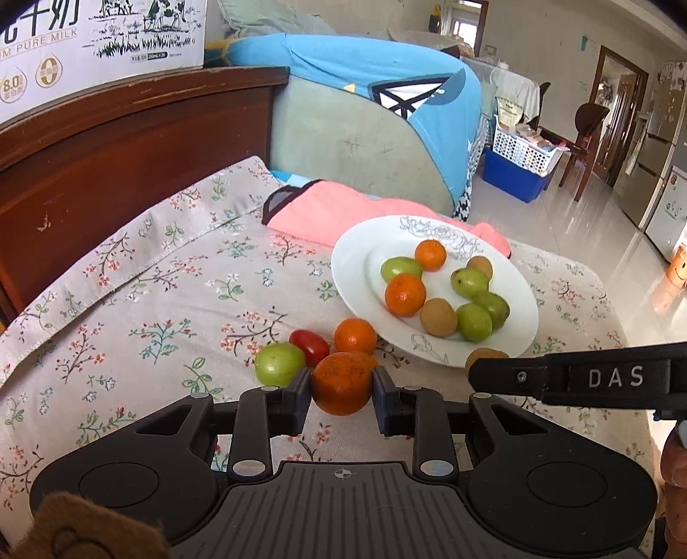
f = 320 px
the point at (121,96) distance from viewpoint - 0.193 meters
the point at (96,217) depth from viewpoint - 0.239 meters
estimated 3D distance, the point at (205,192) to the orange near (342,382) - 0.310 meters
camera distance difference the point at (199,346) vs the orange near (342,382) - 0.078 meters
nearest pick (the point at (444,182), the point at (335,331)) - the point at (335,331)
dist the point at (444,182) to the point at (121,96) - 0.420 meters
distance the point at (335,331) to the point at (199,346) - 0.100 meters
